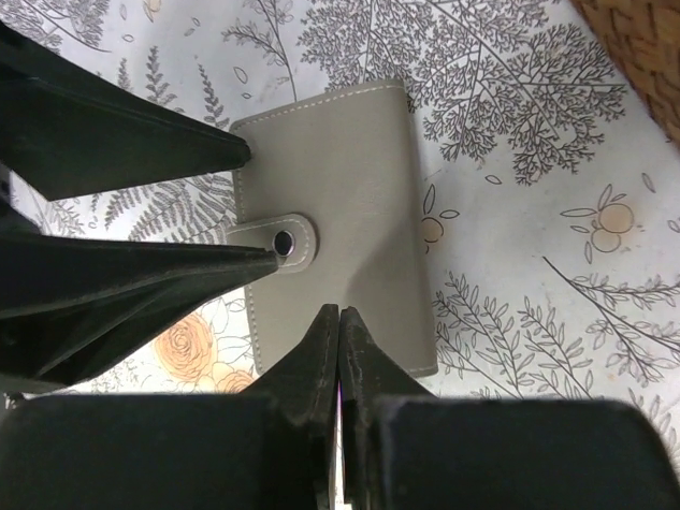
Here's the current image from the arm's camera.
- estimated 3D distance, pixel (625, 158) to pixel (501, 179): 3.8 centimetres
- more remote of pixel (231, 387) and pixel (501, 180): Pixel (231, 387)
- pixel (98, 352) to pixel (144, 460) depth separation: 12.1 centimetres
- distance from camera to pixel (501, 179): 16.2 centimetres
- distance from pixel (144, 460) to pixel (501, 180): 15.4 centimetres
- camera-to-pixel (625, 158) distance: 14.6 centimetres
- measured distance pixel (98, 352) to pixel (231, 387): 7.9 centimetres
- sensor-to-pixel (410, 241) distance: 16.6 centimetres
